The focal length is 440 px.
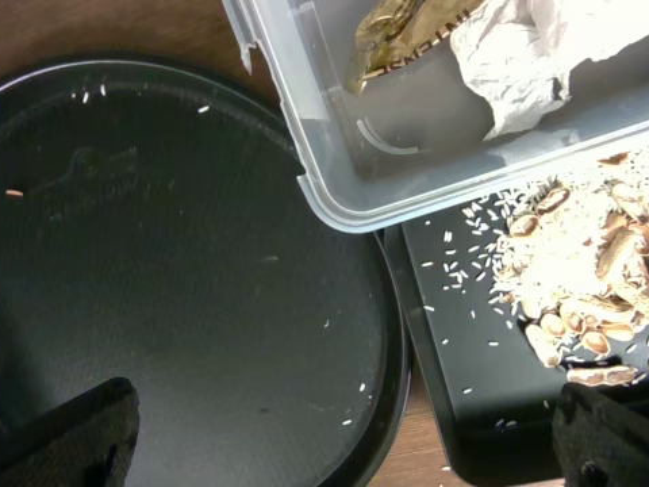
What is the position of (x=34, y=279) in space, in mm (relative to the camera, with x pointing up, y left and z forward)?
(-26, 208, 323)

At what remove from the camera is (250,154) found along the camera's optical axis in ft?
0.897

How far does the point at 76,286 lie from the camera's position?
31.9 cm

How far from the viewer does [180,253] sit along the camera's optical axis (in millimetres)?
298

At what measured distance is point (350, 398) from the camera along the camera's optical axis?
0.301 metres

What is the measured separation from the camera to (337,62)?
0.252 meters

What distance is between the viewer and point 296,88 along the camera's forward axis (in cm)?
18.2

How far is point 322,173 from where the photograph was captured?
0.566 feet

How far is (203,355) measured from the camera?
314 mm

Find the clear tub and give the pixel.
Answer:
(322, 163)

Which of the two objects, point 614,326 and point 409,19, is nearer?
point 409,19

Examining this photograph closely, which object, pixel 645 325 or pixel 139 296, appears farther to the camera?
pixel 139 296

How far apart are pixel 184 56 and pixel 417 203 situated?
0.187 metres

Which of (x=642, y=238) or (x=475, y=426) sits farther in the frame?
(x=475, y=426)

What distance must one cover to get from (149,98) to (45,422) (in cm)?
24.4

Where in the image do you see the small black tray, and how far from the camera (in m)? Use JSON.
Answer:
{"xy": [483, 365], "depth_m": 0.282}

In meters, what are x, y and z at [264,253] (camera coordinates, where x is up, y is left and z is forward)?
(-0.007, 0.039, 0.288)

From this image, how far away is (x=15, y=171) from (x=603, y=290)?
38.7 centimetres

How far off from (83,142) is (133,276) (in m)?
0.094
